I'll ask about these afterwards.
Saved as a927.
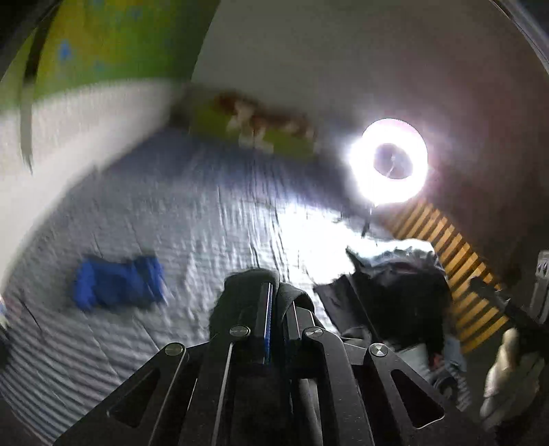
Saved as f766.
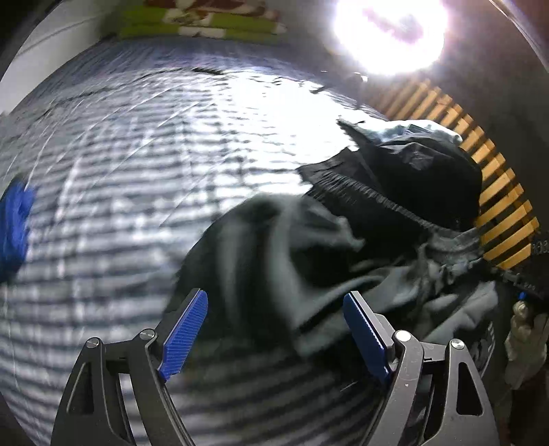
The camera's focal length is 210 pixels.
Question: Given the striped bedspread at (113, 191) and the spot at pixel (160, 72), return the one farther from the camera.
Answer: Looks like the spot at pixel (160, 72).

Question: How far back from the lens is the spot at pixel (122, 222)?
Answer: It's 179 mm away.

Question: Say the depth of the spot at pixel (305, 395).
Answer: The camera is 157 mm from the spot at pixel (305, 395).

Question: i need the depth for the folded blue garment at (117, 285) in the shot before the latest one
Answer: The depth is 342 mm.

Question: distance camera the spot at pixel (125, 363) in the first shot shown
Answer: Close to 256 mm.

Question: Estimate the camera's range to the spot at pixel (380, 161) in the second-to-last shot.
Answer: Depth: 756 mm.

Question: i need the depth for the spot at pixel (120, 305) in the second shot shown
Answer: 144 mm, roughly.

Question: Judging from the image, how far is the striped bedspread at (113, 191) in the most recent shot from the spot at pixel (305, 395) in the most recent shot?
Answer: Looks like 294 mm.

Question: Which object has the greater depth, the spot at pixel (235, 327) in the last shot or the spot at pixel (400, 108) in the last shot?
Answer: I think the spot at pixel (400, 108) in the last shot.

